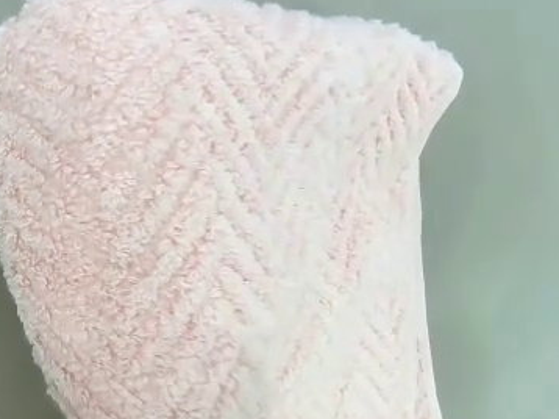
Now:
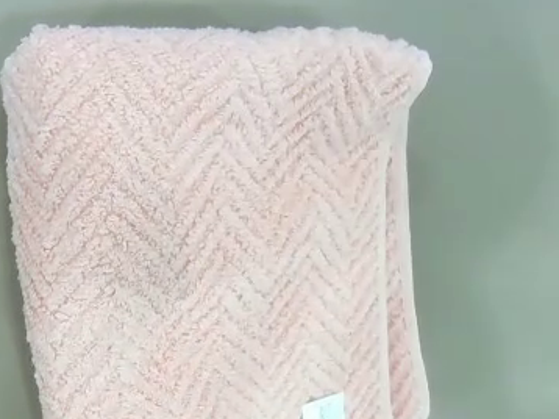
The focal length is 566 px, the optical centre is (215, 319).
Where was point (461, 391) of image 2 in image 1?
out of view
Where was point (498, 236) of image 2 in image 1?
[487, 257]
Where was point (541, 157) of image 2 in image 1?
[524, 168]
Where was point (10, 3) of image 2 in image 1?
out of view
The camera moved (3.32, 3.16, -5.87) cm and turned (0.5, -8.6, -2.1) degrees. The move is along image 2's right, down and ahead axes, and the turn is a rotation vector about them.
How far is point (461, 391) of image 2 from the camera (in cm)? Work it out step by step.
In image 1: out of view, so can't triangulate
Depth ≈ 42.1 cm
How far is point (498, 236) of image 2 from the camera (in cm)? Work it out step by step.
In image 1: (487, 257)
Lens distortion: too large to triangulate
Depth ≈ 41.3 cm
